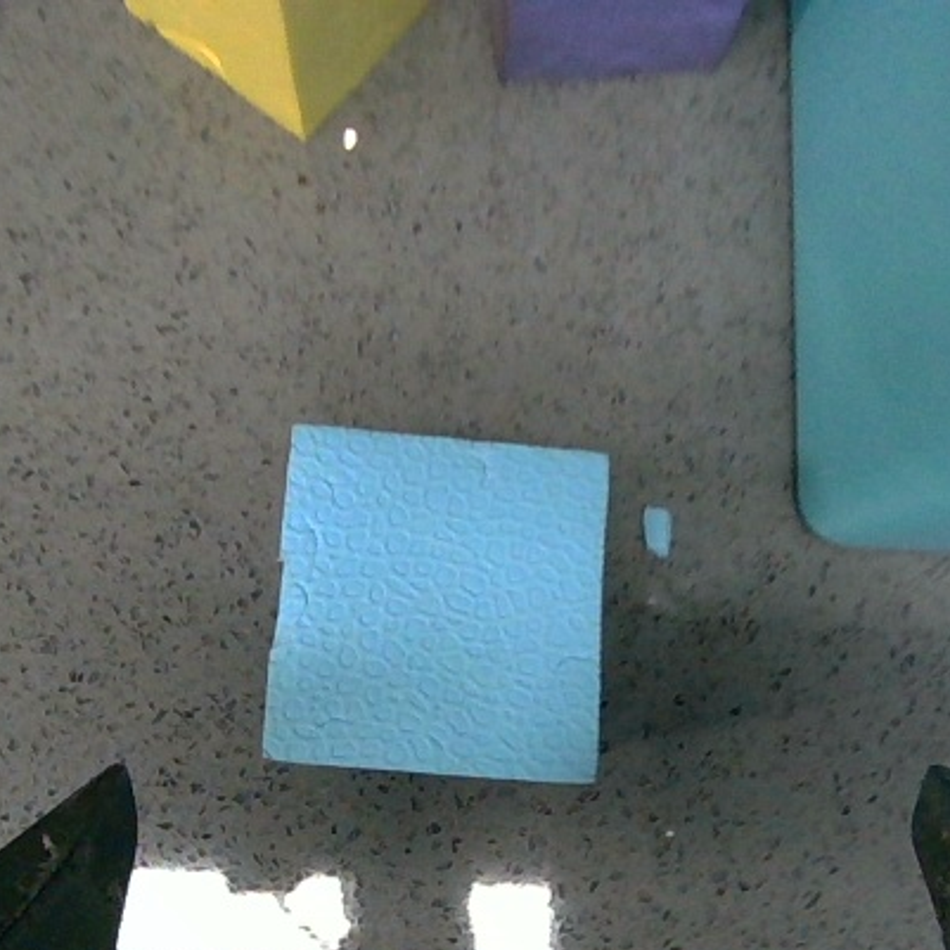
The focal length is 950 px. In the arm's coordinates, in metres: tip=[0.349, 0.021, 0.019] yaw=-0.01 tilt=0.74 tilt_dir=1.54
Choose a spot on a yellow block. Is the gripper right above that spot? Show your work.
Yellow block: at (294, 58)
Where the gripper would land: (468, 788)
Offset right in the image: about -0.039 m
Offset up in the image: about 0.158 m
Image right, in the arm's axes = (cos(yaw), sin(yaw)) = (cos(-0.01), sin(-0.01)) = (1.000, -0.010)
Image up, in the arm's axes = (-sin(yaw), cos(yaw)) = (0.010, 1.000)
Move = offset right * image right + offset up * image up = -0.039 * (1.000, -0.010) + 0.158 * (0.010, 1.000) = (-0.037, 0.158) m
New position = tip + move = (0.349, 0.021) + (-0.037, 0.158) = (0.312, 0.179) m
Distance to move = sqrt((-0.037)^2 + 0.158^2) = 0.162 m
Lined up (within 0.02 m)? 0.162 >= 0.02, so no
